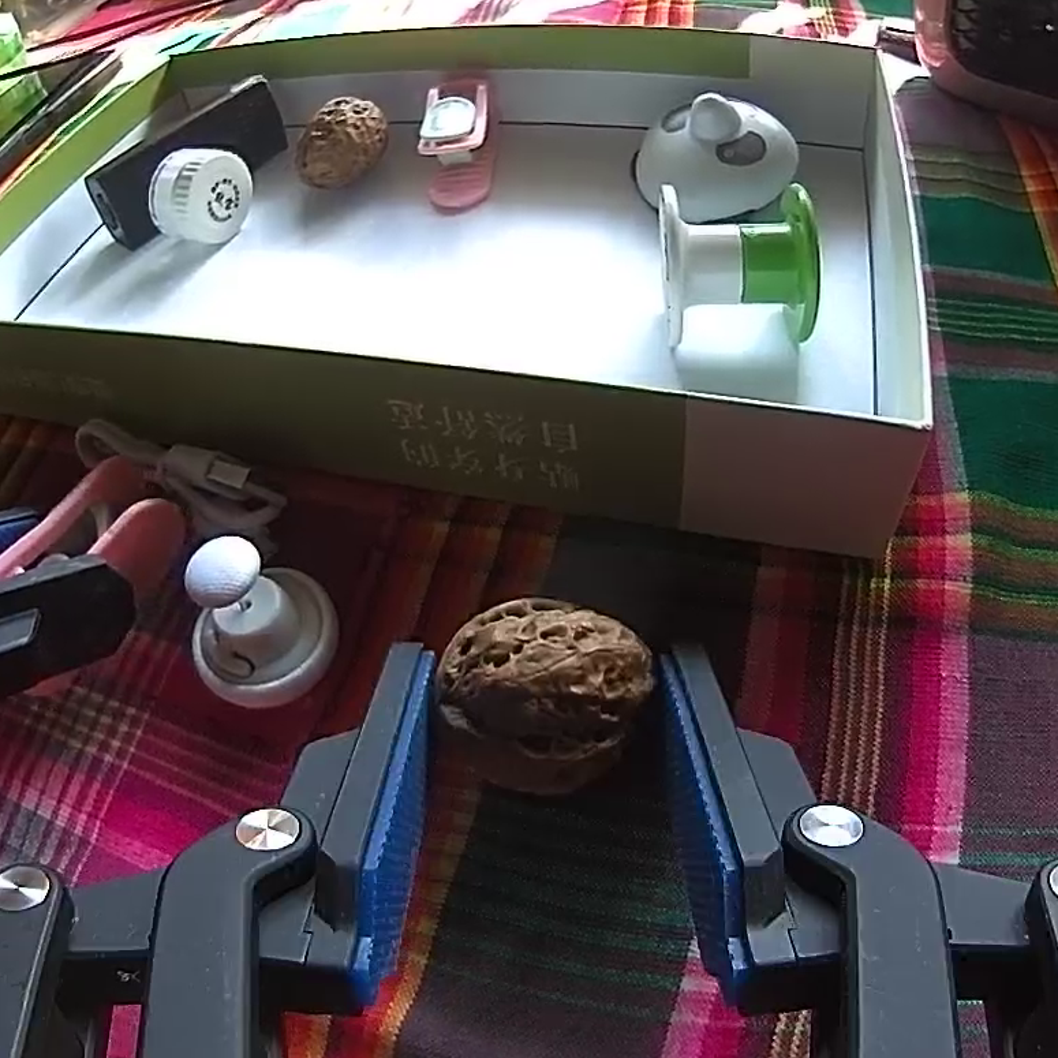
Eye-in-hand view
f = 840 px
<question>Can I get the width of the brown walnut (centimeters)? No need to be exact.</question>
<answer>3</answer>
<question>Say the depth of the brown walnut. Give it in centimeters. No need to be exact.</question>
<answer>10</answer>
